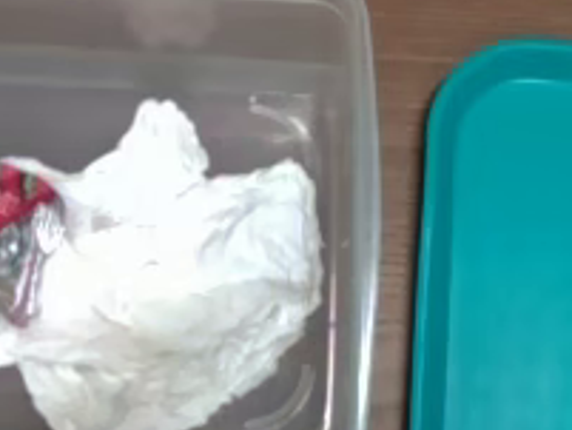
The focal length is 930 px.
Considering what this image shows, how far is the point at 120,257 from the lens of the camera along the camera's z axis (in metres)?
0.394

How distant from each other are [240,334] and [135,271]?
0.165ft

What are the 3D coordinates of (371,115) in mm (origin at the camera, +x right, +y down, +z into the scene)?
(31, -35, 333)

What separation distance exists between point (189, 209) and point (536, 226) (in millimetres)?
158

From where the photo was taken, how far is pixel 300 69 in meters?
0.430

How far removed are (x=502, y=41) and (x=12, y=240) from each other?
0.231 metres

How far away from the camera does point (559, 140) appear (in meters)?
0.434

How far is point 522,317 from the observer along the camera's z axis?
16.37 inches

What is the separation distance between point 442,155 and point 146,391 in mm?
170

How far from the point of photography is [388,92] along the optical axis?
0.444 m

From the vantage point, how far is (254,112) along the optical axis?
0.438 metres

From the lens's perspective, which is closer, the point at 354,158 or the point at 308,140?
the point at 354,158

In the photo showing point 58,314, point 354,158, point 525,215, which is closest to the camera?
point 354,158

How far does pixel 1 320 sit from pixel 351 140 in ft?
0.536

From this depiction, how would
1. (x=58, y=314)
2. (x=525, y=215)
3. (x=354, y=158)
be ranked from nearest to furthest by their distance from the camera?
(x=354, y=158) → (x=58, y=314) → (x=525, y=215)

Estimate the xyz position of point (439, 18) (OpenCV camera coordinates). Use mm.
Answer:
(75, -93, 452)

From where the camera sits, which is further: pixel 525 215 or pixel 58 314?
pixel 525 215

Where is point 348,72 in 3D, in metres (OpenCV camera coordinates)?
(0.024, -0.050, 0.340)

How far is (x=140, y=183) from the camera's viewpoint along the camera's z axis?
0.415m

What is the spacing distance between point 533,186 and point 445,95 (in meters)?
0.059

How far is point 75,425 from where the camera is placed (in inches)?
15.06

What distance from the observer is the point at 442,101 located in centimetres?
42.8
